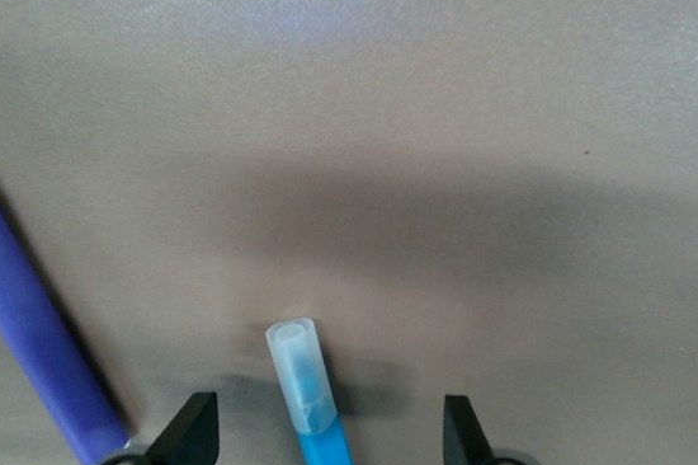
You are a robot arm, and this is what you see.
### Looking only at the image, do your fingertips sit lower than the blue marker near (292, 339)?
Yes

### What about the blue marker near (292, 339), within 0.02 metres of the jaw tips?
No

